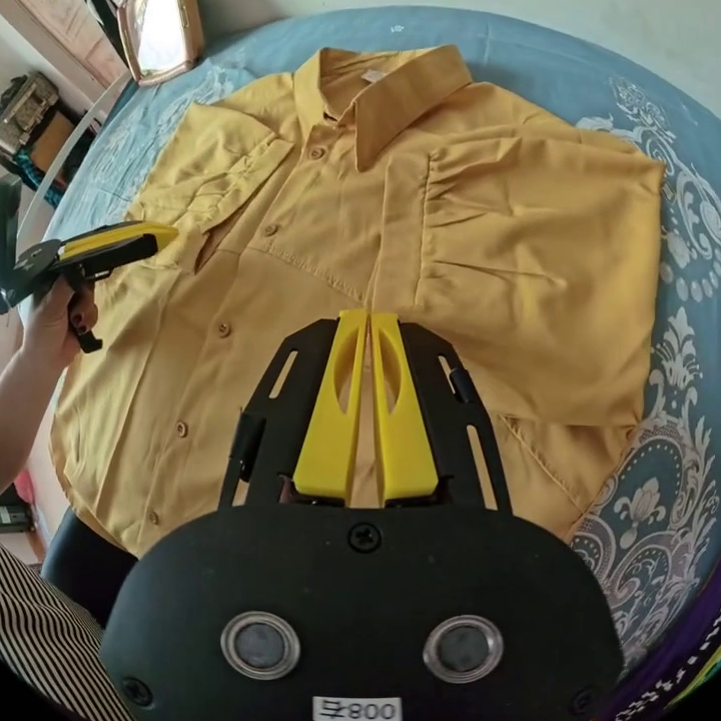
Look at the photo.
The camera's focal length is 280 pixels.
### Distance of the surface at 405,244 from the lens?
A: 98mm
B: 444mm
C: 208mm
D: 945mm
C

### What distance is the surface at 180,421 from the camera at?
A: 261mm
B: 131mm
A

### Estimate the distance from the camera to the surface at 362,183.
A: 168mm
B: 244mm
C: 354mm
B

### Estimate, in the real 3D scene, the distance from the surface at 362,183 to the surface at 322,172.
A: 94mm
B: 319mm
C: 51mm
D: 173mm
C

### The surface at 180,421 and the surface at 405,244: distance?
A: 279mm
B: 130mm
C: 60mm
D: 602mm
A

